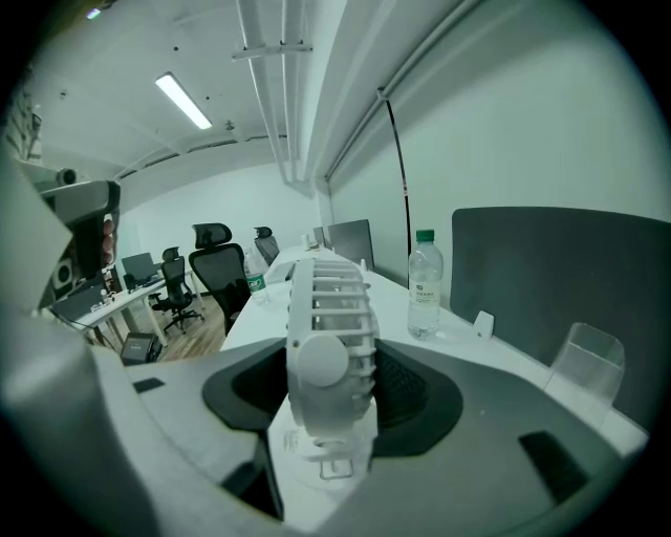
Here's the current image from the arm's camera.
From where the picture was taken, the fan located at (326, 335) is about 5.7 centimeters away.
Weighing the surface at (393, 160) against the surface at (367, 176) for camera distance, the nearer is the surface at (393, 160).
In the real scene, the surface at (393, 160) and the fan located at (326, 335) are separated by 104.7 centimeters, point to point.
The surface at (433, 322) lies at roughly 27.5 centimeters from the camera.
